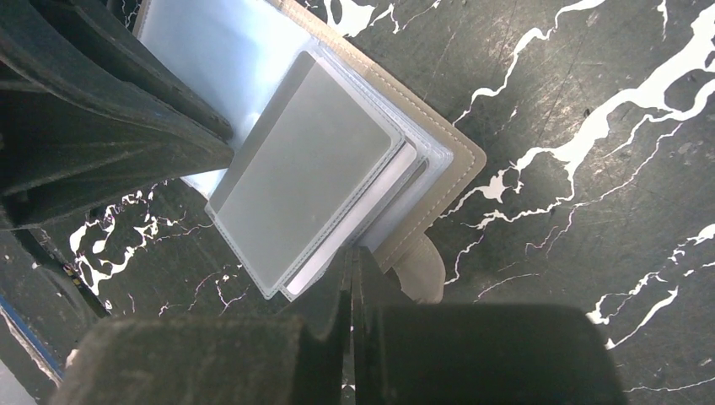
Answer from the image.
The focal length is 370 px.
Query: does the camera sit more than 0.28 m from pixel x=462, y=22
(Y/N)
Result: N
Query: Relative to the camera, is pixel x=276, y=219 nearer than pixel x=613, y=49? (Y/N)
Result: N
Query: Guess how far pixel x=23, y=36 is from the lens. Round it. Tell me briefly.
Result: About 0.08 m.
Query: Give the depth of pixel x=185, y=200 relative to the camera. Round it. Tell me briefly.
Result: It's about 0.19 m away.
